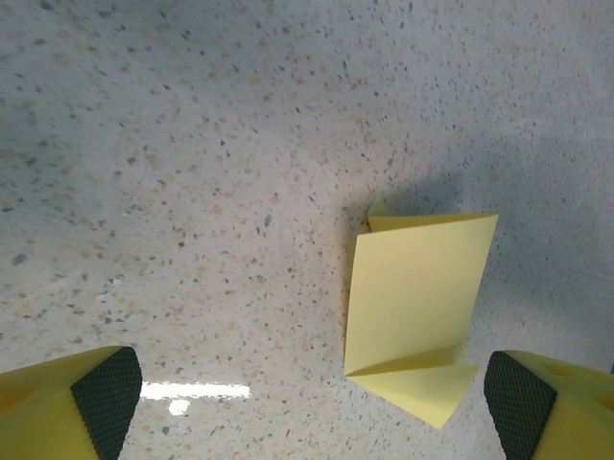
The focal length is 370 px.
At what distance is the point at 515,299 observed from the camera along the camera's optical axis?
34.7 cm

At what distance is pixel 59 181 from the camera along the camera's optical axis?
0.415 ft

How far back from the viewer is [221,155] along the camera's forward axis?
0.158 meters

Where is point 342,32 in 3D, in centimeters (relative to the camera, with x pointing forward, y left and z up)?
(18.0, -1.7, 9.6)

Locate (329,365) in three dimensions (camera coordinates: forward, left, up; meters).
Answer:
(0.220, -0.013, -0.080)

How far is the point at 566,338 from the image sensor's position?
0.452m

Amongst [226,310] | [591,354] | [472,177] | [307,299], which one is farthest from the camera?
[591,354]

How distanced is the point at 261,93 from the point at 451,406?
25.3cm

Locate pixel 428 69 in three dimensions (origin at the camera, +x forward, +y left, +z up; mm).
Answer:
(220, -72, 95)

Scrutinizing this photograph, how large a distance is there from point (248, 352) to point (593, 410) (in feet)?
0.487

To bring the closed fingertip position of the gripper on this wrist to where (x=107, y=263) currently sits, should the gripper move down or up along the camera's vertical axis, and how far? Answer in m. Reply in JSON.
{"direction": "up", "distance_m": 0.022}

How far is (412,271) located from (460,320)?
0.064 metres

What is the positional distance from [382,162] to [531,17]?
0.593ft

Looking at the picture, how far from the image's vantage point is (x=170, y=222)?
15.1 cm

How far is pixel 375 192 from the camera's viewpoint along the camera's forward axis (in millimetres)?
214

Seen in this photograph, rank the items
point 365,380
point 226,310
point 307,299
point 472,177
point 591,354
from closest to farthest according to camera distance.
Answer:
1. point 226,310
2. point 307,299
3. point 365,380
4. point 472,177
5. point 591,354

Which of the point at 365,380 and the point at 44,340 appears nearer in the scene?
the point at 44,340

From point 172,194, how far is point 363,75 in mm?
115

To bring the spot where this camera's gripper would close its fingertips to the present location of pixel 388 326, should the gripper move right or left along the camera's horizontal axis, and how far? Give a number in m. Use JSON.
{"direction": "right", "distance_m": 0.049}

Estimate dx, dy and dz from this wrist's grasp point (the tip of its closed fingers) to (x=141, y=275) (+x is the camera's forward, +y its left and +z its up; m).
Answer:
(0.055, 0.067, 0.016)

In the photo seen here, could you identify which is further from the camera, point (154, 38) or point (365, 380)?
point (365, 380)

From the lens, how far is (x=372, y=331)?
0.746 feet

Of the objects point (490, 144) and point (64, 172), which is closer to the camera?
point (64, 172)

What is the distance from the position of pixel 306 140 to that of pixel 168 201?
71 mm

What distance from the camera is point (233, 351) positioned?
180 mm

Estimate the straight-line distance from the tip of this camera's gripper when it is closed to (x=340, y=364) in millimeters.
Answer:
141

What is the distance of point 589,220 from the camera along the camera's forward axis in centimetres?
42.1
